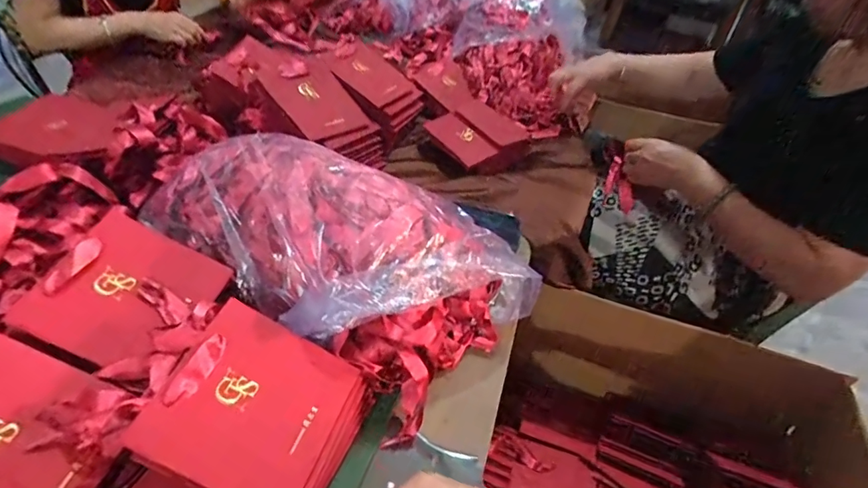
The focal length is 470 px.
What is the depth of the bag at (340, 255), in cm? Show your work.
Endpoints: (177, 169), (523, 317)
True size ≈ 45.3 cm
Size in pixels = √((523 - 177)² + (317 - 169)²) = 376 px
Distance = focal length · true size / size in pixels = 470 · 45.3 / 376 = 56.6 cm
